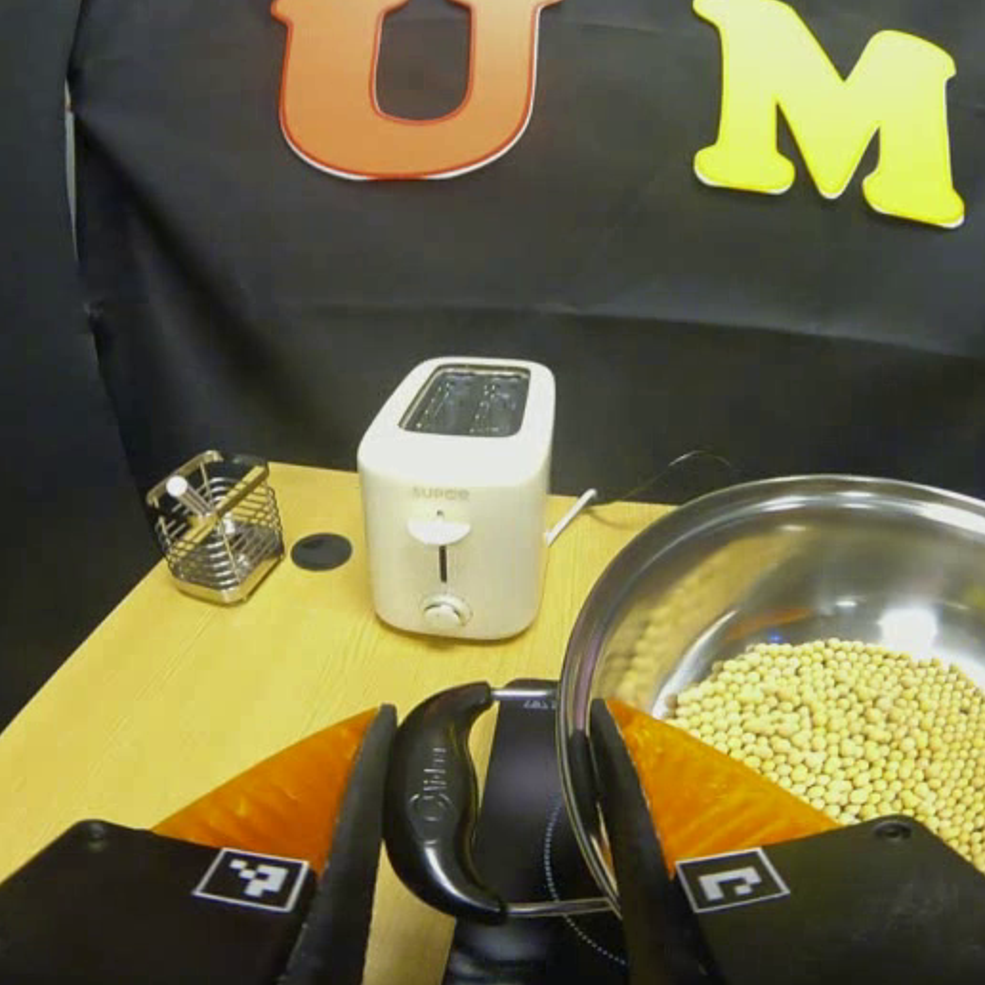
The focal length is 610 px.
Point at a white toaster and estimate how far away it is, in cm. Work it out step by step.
Position in the image: (453, 495)
Edge pixels: (362, 495), (547, 501)
Size in pixels = √((547 - 362)² + (501 - 495)²) = 185 px
Actual size ≈ 11.1 cm
Distance = focal length × actual size / size in pixels = 610 × 11.1 / 185 = 36.6 cm
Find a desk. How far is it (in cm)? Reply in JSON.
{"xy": [191, 691], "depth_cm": 32.1}
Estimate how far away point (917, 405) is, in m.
0.616
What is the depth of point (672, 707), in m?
0.211
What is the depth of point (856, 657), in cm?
22.9
